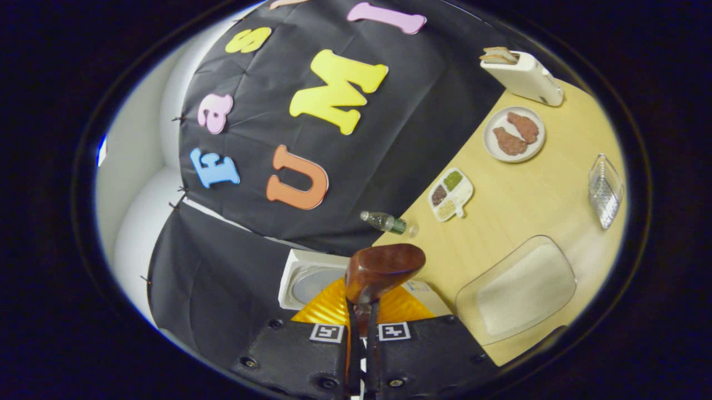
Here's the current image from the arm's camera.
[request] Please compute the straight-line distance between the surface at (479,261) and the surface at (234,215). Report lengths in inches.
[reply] approximately 46.7 in
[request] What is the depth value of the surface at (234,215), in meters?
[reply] approximately 0.896 m
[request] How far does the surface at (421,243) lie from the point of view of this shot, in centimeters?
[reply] approximately 59.5 cm
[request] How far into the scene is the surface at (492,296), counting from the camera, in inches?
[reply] approximately 9.5 in
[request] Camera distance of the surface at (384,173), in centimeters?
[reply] approximately 76.1 cm
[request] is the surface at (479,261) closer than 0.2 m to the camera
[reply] no
